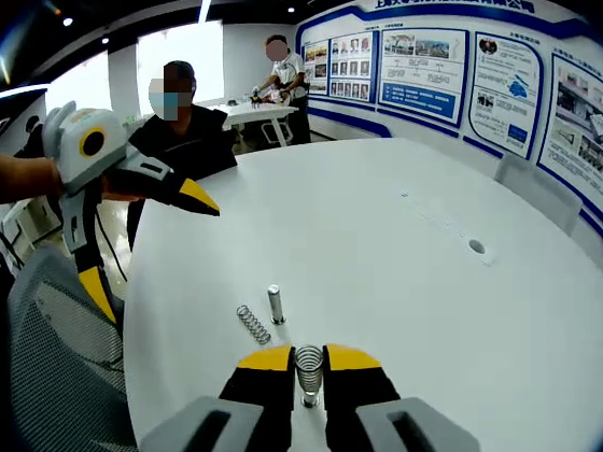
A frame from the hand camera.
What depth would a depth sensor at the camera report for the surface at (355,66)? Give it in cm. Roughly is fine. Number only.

259

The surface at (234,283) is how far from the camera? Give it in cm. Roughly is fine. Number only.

29

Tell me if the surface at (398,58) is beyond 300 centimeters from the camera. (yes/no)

no

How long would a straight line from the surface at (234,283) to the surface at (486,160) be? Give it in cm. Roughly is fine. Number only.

225

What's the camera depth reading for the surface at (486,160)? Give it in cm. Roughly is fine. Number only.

150

